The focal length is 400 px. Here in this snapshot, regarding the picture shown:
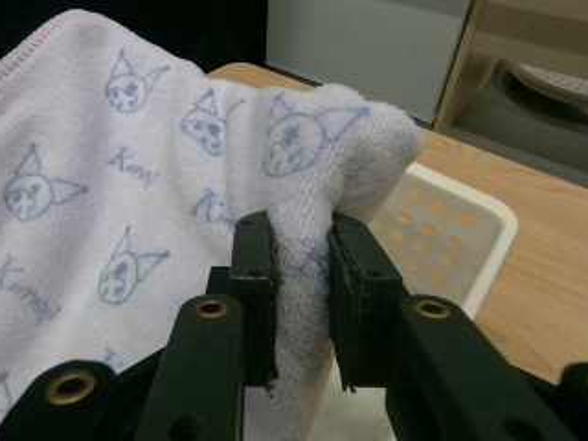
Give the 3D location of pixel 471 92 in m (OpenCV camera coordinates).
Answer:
(0.650, -0.472, 1.524)

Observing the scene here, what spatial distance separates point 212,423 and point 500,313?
0.840 ft

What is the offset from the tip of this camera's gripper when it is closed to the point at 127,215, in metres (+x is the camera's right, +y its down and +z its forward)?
(-0.055, -0.008, 0.017)

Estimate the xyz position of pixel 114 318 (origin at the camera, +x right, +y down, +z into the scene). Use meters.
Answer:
(-0.050, 0.028, 0.108)

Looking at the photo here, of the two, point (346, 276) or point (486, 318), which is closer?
point (346, 276)

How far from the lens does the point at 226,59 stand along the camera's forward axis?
1.246 metres

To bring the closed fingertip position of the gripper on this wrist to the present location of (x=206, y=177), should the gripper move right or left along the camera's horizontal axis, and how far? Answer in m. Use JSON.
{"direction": "left", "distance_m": 0.027}

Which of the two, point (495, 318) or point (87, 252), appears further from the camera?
point (495, 318)

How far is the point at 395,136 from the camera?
101 mm

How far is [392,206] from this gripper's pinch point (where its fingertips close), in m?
0.141

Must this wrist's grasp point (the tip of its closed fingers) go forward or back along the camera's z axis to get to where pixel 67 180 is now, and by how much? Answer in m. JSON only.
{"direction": "forward", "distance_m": 0.019}

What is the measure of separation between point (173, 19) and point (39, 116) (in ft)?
3.367

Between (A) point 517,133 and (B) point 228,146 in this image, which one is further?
(A) point 517,133

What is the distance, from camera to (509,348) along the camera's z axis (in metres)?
0.243

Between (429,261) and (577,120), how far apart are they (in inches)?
64.10

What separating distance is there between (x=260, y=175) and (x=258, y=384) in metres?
0.054

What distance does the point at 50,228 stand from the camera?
125 millimetres

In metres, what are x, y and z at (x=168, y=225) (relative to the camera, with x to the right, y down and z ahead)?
(-0.039, 0.001, 0.122)

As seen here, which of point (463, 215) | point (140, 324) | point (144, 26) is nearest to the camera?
point (140, 324)

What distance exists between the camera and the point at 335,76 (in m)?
1.409

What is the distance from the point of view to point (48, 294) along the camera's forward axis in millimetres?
120

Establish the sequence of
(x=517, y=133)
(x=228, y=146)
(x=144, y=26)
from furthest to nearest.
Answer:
(x=517, y=133) → (x=144, y=26) → (x=228, y=146)

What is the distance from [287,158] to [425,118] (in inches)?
54.46

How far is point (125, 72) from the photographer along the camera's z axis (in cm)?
15.6

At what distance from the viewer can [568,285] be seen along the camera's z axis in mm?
278

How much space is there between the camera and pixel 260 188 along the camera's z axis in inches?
4.23

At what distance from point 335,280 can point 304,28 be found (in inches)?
55.37
